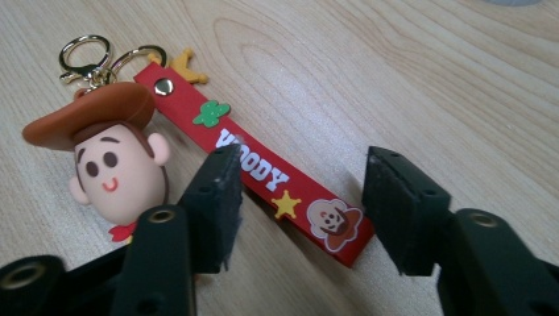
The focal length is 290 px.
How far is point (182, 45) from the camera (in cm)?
13.6
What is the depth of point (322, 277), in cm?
9.9
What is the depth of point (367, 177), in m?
0.09
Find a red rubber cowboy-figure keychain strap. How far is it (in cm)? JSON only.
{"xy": [332, 223], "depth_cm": 9.5}
